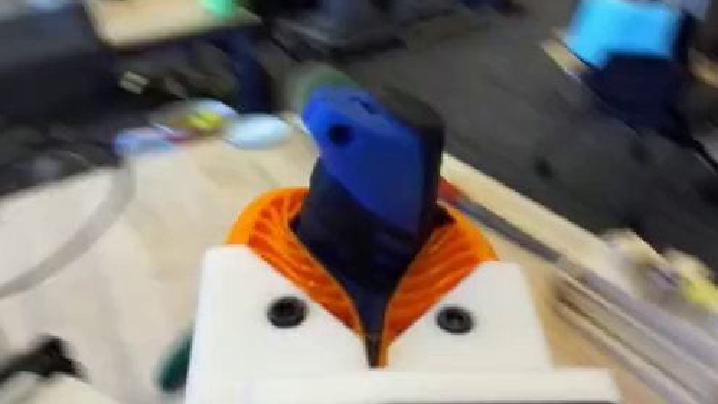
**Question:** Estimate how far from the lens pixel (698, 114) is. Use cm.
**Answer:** 191.3 cm

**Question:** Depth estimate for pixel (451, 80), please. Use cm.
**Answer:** 370.3 cm

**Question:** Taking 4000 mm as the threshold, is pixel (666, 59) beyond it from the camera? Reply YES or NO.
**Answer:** NO

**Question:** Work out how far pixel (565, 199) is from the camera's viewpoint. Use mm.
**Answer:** 2370 mm

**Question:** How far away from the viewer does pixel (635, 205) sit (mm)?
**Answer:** 2300 mm

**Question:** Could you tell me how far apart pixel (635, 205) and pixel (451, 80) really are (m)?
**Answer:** 1.747 m

